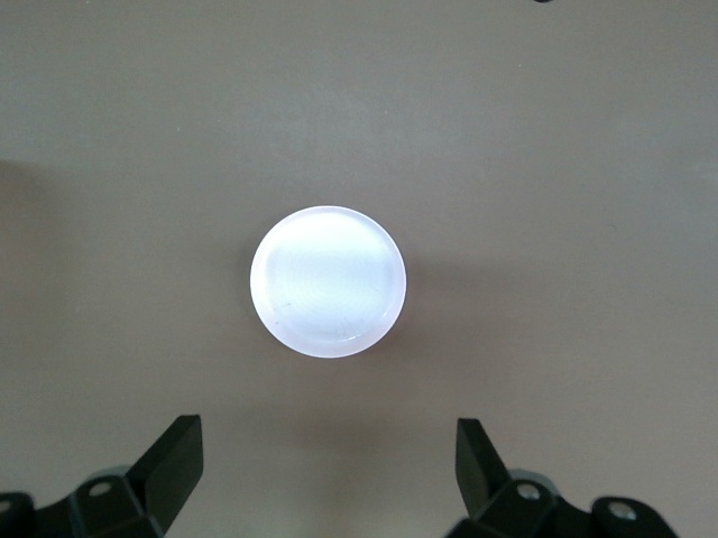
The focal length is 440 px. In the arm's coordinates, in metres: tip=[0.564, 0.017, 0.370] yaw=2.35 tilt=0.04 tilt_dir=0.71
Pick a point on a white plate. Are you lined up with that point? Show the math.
White plate: pixel (328, 280)
Spot straight below the gripper: (350, 272)
Error right in the picture ≈ -0.028 m
Error up in the picture ≈ -0.009 m
Picture right, in the arm's axes = (cos(yaw), sin(yaw)) = (cos(2.35), sin(2.35)) = (-0.703, 0.711)
Picture up, in the arm's axes = (-sin(yaw), cos(yaw)) = (-0.711, -0.703)
Move = error right * picture right + error up * picture up = -0.028 * (-0.703, 0.711) + (-0.009) * (-0.711, -0.703) = (0.026, -0.014) m
New position = tip + move = (0.564, 0.017) + (0.026, -0.014) = (0.590, 0.003) m
Length of the move = sqrt(0.026^2 + (-0.014)^2) = 0.030 m
Lined up (within 0.02 m)? 0.030 >= 0.02, so no
